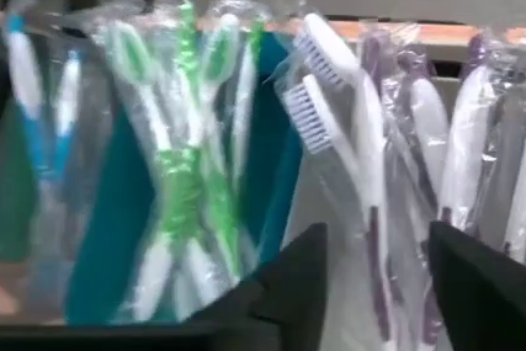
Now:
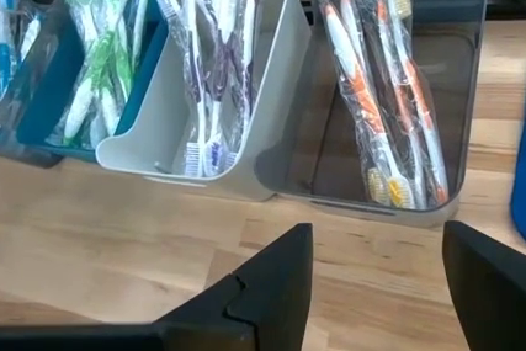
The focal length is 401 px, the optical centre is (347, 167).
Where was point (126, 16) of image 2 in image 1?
[219, 111]
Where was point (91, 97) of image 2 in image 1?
[172, 261]
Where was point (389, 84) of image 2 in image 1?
out of view
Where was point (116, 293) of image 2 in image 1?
out of view
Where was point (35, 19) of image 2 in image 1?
[71, 59]
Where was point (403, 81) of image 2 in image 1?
out of view
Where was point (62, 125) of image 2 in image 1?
[130, 302]
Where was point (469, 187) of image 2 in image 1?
out of view
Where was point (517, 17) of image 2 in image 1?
out of view
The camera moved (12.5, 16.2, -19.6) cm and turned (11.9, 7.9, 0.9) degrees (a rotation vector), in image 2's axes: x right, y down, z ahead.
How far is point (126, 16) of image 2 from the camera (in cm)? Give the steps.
Match in image 1: (219, 111)
Lens distortion: small
Corrected for the turn = (219, 111) rotated by (-11.9, -7.9, -0.9) degrees = (156, 197)
Shift in y = 197 - 16 = 181 px
Pixels from centre = 197 - 167 = 30 px
Depth = (focal length · move down - pixels from centre · move ahead) / shift = (401 · 16.2 - 30 · (-19.6)) / 181 = (6496.2 - (-588)) / 181 = 7084.2 / 181 = 39.1 cm
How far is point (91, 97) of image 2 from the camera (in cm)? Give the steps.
Match in image 1: (172, 261)
Lens distortion: small
Corrected for the turn = (172, 261) rotated by (-11.9, -7.9, -0.9) degrees = (86, 370)
Shift in y = 370 - 97 = 273 px
Pixels from centre = 370 - 167 = 203 px
Depth = (focal length · move down - pixels from centre · move ahead) / shift = (401 · 16.2 - 203 · (-19.6)) / 273 = (6496.2 - (-3978.8)) / 273 = 10475 / 273 = 38.4 cm
